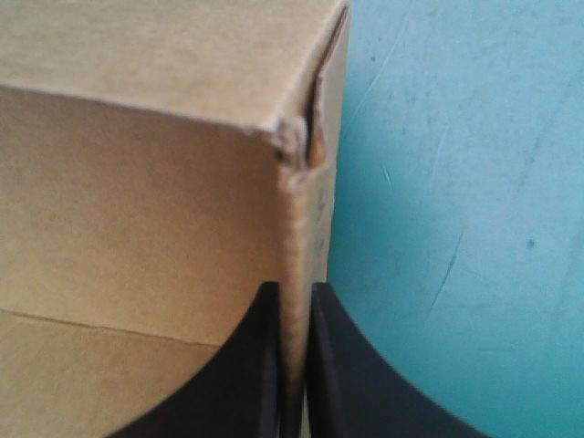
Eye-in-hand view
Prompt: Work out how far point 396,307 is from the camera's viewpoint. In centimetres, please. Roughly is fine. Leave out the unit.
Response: 23

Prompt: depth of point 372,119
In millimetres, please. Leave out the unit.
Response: 219

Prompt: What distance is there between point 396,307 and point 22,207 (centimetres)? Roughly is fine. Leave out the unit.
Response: 18

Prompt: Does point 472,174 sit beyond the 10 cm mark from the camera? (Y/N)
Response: Y

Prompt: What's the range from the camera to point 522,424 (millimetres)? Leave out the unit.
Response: 225

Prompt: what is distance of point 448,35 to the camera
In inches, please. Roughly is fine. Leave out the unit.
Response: 8

